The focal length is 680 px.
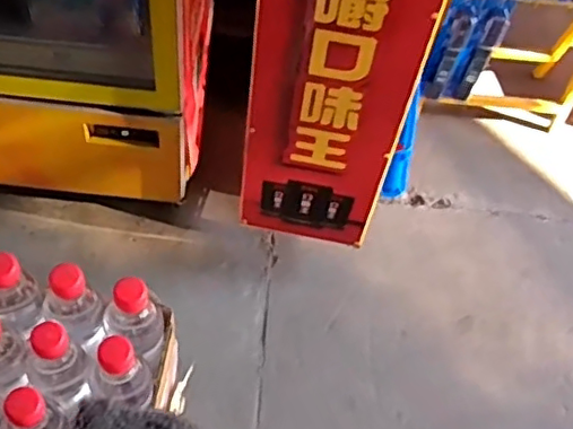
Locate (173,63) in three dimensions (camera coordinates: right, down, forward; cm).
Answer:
(-23.1, -30.4, 137.1)

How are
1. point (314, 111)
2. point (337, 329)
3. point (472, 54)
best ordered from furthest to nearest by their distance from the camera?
1. point (472, 54)
2. point (337, 329)
3. point (314, 111)

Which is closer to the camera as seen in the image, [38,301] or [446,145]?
[38,301]

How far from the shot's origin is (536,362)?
1.695 m

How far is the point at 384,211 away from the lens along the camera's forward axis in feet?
6.209

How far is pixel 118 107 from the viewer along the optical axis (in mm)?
1478

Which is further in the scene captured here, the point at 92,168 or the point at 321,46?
the point at 92,168

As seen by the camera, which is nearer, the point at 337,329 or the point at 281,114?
the point at 281,114

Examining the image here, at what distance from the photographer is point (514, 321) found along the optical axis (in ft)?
5.603

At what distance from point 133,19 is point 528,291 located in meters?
1.335

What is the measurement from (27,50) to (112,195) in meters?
0.439

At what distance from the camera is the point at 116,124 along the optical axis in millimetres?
1514

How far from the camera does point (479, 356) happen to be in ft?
5.678

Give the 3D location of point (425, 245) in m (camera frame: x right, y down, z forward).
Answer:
(0.384, 0.090, 1.922)

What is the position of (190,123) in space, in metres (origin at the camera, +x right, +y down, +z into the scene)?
(-0.230, -0.214, 1.600)

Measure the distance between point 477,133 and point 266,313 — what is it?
958 mm

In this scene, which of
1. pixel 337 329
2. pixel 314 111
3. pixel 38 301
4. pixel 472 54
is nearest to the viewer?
pixel 38 301

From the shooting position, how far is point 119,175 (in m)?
1.675

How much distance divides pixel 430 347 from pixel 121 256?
2.732 ft

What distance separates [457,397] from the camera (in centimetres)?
173.9

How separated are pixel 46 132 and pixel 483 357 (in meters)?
1.204

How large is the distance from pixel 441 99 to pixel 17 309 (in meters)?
1.641

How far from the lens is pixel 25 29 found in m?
2.195
